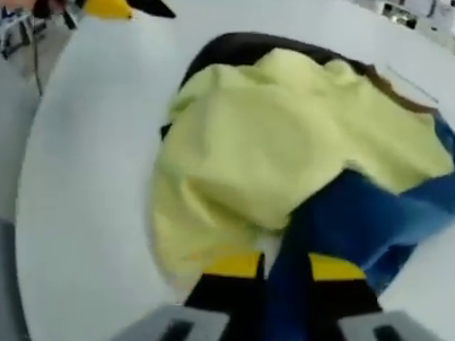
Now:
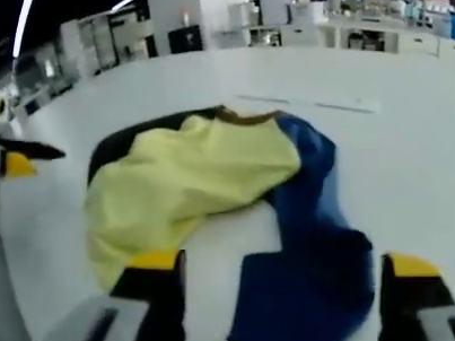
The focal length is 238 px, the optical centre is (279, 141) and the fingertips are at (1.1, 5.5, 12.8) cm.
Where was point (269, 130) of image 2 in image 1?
[425, 126]
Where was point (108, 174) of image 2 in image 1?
[224, 81]
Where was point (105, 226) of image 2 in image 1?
[203, 163]
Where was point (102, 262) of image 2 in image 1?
[171, 216]
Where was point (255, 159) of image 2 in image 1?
[403, 150]
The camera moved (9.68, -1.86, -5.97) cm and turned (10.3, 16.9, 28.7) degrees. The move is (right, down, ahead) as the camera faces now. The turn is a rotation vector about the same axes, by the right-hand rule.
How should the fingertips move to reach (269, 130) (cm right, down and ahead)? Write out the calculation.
Match in image 1: (425, 126)
Lens distortion: too large to triangulate
Depth by eye ≈ 36.5 cm
Right of the camera = (x − centre x) × depth / focal length = (269 − 279) × 36.5 / 238 = -1.5 cm
Down from the camera = (y − centre y) × depth / focal length = (130 − 141) × 36.5 / 238 = -1.7 cm
Offset = (right, down, depth) − fingertips = (-1.5, -1.7, 36.5) − (1.1, 5.5, 12.8) = (-2.6, -7.2, 23.7) cm
Would closing now pinch that exact spot? no
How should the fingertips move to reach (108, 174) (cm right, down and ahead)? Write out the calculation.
Match in image 1: (224, 81)
Lens distortion: too large to triangulate
Depth by eye ≈ 19.8 cm
Right of the camera ≈ -17.5 cm
Down from the camera ≈ 3.4 cm
Offset = (right, down, depth) − fingertips = (-17.5, 3.4, 19.8) − (1.1, 5.5, 12.8) = (-18.6, -2.1, 7.0) cm
Would closing now pinch that exact spot? no
